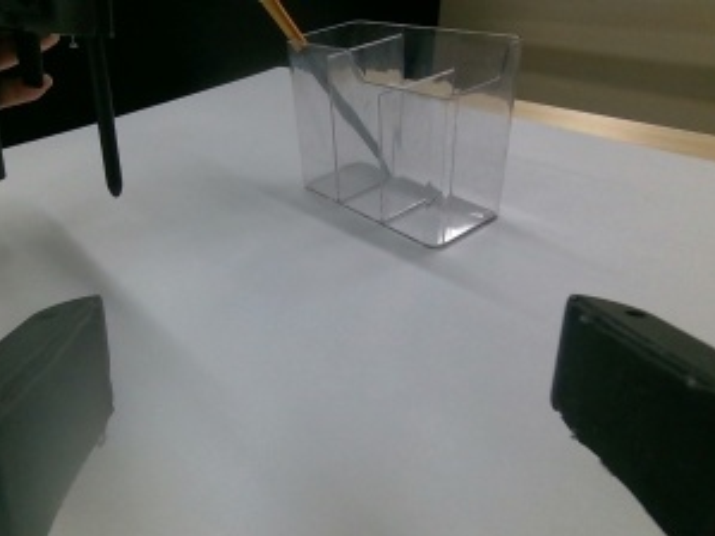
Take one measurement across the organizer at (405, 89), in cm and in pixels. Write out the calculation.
True size ≈ 13.0 cm
Edge pixels: (297, 123), (504, 143)
Apparent size = sqrt((504 - 297)^2 + (143 - 123)^2) = 208 px
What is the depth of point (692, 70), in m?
1.16
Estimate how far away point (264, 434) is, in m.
0.20
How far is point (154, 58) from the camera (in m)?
0.98
